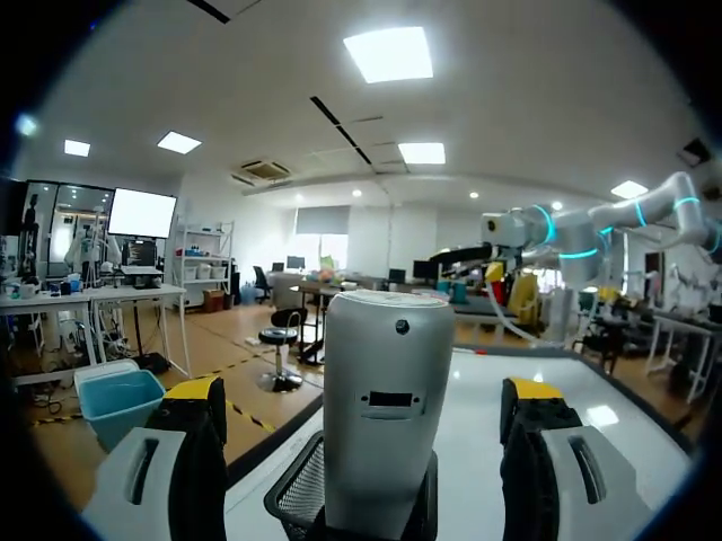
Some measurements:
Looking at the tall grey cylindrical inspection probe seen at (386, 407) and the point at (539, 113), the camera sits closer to the tall grey cylindrical inspection probe seen at (386, 407).
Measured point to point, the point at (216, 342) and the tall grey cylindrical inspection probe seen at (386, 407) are 3.0 metres apart.
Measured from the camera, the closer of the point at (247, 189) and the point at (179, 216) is the point at (179, 216).
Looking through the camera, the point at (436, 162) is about 3.2 metres away.
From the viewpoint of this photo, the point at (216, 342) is 2.3 metres away.
